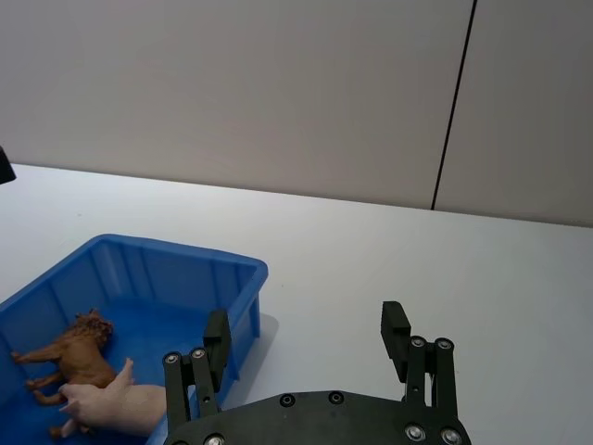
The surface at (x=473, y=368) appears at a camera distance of 30.6 centimeters.
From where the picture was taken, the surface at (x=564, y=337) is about 33.4 centimeters away.
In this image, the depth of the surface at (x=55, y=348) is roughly 27.9 centimeters.
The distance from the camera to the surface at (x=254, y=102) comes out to 52.8 centimeters.
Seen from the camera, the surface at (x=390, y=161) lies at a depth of 52.5 centimeters.
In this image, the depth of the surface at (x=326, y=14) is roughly 45.0 centimeters.
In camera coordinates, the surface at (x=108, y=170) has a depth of 64.5 centimeters.
